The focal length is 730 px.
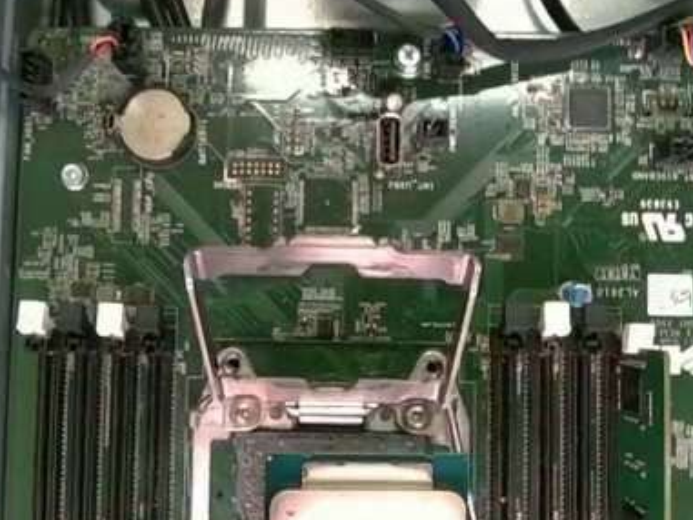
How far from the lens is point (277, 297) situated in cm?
20.2

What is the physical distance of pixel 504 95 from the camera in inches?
8.15

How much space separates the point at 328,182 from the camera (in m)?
0.204

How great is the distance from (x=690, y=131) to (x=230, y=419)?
0.152 metres

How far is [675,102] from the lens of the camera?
0.207m

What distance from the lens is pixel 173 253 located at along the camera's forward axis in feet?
0.663

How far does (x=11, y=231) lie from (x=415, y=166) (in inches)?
4.56

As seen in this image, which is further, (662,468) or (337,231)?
(337,231)

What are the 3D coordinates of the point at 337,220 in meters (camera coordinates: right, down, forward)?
(-0.003, -0.011, 0.204)

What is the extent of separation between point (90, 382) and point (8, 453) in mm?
30

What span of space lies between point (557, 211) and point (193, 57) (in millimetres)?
113

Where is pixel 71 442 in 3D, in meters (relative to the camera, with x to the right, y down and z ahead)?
(-0.075, 0.050, 0.196)

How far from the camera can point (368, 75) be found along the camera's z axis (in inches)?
8.13

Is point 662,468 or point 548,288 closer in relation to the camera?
point 662,468

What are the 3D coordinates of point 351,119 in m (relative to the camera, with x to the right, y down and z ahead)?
(0.001, -0.040, 0.206)

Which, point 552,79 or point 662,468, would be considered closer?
point 662,468

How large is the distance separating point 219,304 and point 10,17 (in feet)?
0.326

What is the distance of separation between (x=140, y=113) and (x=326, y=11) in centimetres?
6.6

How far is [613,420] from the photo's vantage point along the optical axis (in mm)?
194

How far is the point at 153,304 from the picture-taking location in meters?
0.186

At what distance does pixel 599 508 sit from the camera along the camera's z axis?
19.6 cm
